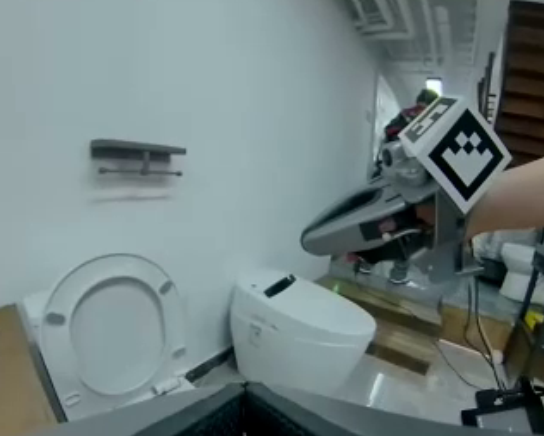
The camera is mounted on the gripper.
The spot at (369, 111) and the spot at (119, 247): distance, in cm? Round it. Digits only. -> 298
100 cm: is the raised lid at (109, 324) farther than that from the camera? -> no
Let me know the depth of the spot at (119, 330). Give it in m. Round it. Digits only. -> 0.55
